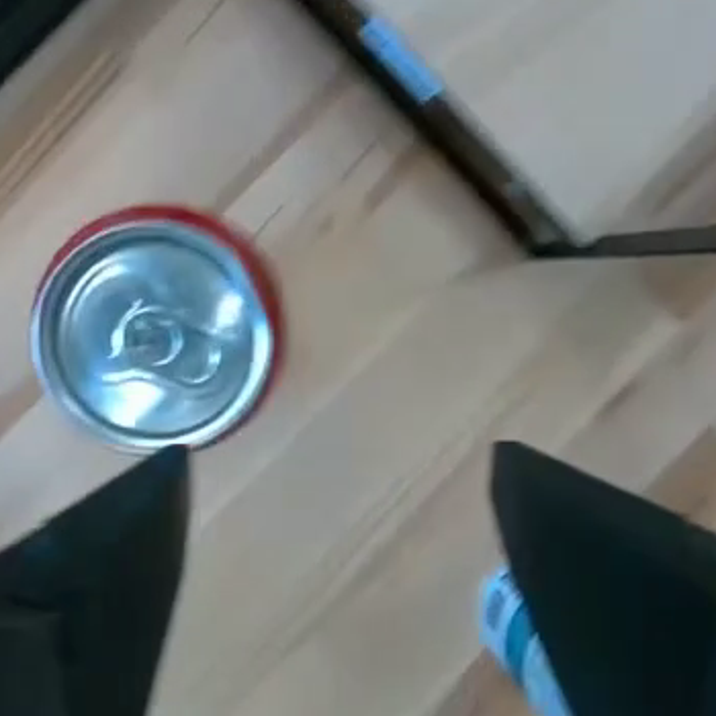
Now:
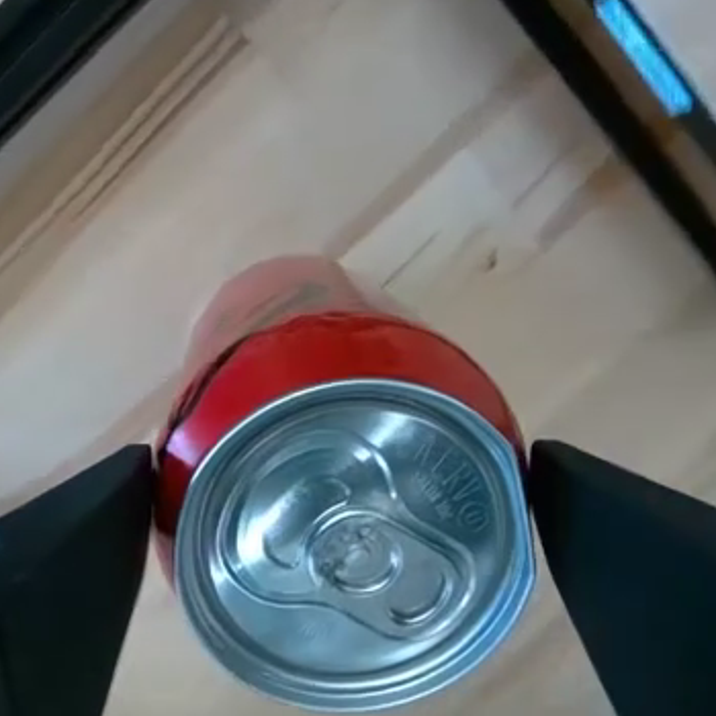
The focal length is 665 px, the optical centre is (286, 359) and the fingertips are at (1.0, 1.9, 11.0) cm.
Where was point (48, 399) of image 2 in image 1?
out of view
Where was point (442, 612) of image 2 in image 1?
[214, 376]
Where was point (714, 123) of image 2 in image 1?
[453, 104]
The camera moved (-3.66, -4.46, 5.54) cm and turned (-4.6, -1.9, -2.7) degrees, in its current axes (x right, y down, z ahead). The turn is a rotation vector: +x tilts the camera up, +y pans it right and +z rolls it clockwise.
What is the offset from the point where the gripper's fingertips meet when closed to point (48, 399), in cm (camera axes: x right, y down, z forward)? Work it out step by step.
In image 1: out of view, so can't triangulate
Estimated depth ≈ 21.2 cm
Right of the camera = (x - centre x) * depth / focal length = (48 - 286) * 21.2 / 665 = -7.6 cm
Down from the camera = (y - centre y) * depth / focal length = (399 - 359) * 21.2 / 665 = 1.3 cm
Offset = (right, down, depth) - fingertips = (-7.6, 1.3, 21.2) - (1.0, 1.9, 11.0) = (-8.6, -0.6, 10.2) cm
Is that point where the fingertips would close? no
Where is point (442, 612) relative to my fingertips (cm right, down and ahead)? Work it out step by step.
In image 1: (214, 376)
Lens distortion: small
Corrected for the turn = (214, 376) rotated by (4.6, 1.9, 2.7) degrees = (237, 320)
Disparity in y = 320 - 612 = -292 px
Pixels from centre = 320 - 359 = -39 px
Depth = (focal length * move down - pixels from centre * move ahead) / disparity = (665 * (-4.46) - (-39) * 5.54) / (-292) = (-2965.9 - (-216.06)) / (-292) = -2749.84 / (-292) = 9.4 cm
Right of the camera = (x - centre x) * depth / focal length = (442 - 286) * 9.4 / 665 = 2.2 cm
Down from the camera = (y - centre y) * depth / focal length = (612 - 359) * 9.4 / 665 = 3.6 cm
Offset = (right, down, depth) - fingertips = (2.2, 3.6, 9.4) - (1.0, 1.9, 11.0) = (1.2, 1.7, -1.6) cm
Is that point where the fingertips would close? maybe
